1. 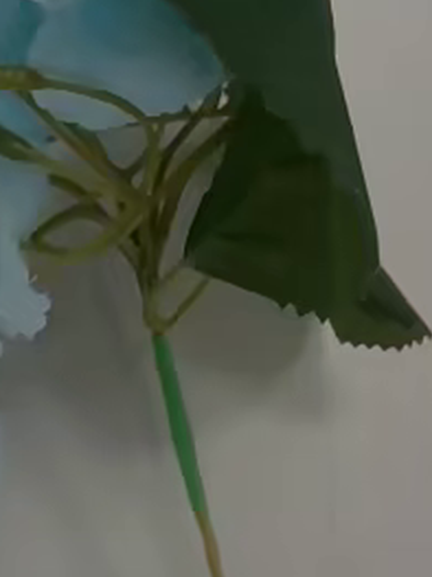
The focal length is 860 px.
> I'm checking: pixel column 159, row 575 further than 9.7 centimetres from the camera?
yes
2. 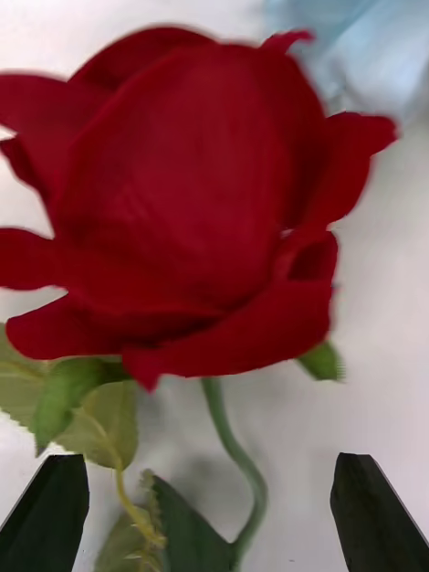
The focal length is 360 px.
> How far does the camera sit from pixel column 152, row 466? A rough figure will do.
12 centimetres
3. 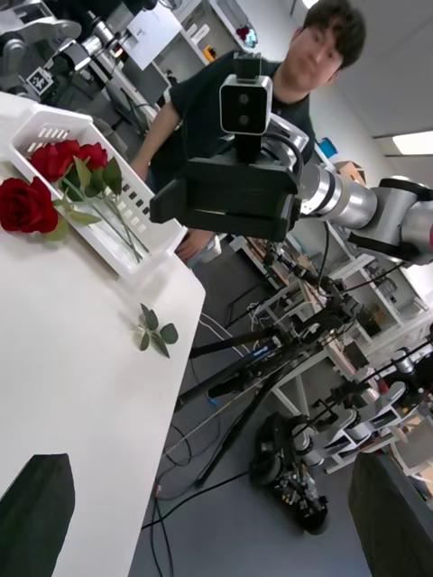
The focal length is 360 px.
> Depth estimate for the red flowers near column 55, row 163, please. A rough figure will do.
68 centimetres
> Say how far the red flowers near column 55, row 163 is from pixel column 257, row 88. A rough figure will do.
51 centimetres
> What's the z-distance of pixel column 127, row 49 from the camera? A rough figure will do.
253 centimetres
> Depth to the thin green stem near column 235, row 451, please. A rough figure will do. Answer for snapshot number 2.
13 centimetres
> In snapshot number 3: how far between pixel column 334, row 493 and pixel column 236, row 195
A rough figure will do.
322 centimetres
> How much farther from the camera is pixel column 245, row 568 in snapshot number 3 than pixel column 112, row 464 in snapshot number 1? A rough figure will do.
140 centimetres
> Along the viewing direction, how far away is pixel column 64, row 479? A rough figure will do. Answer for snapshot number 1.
20 centimetres
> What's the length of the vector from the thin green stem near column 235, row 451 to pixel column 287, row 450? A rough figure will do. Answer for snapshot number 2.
2 centimetres
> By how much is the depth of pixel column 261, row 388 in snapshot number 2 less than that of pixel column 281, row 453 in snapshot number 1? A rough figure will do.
12 centimetres
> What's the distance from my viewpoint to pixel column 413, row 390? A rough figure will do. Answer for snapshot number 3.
204 centimetres
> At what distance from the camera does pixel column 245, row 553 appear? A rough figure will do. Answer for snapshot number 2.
13 centimetres
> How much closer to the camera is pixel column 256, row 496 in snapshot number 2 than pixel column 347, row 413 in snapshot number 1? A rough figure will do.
15 centimetres
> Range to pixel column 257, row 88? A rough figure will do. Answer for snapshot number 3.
30 centimetres
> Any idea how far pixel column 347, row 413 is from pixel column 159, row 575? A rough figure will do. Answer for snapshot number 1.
9 centimetres
